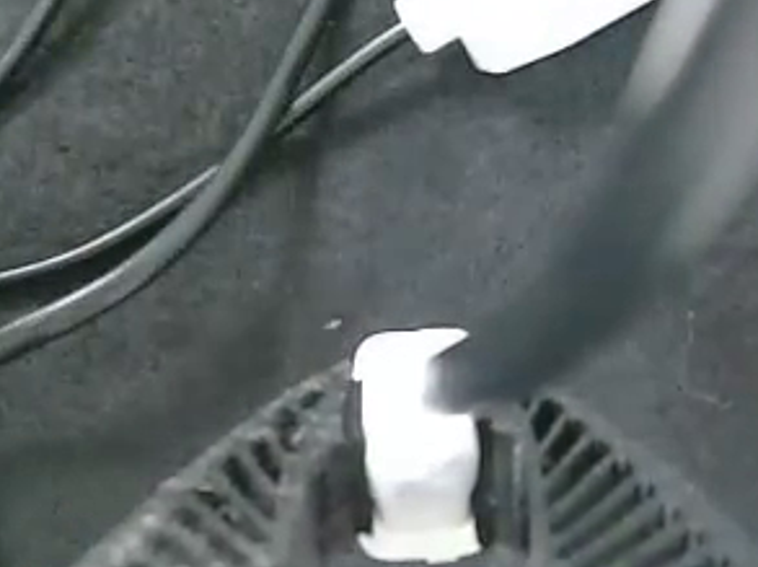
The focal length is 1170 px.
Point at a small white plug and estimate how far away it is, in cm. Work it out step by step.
Position in the image: (417, 449)
Opposite edges: (366, 449), (477, 444)
Apparent span = sqrt((477 - 366)^2 + (449 - 444)^2) = 111 px
Actual span: about 1.1 cm
Distance from the camera = focal length * actual span / apparent span = 1170 * 1.1 / 111 = 11.6 cm
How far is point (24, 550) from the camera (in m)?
0.19
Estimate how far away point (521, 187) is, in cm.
19.9
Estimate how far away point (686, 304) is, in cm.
19.3
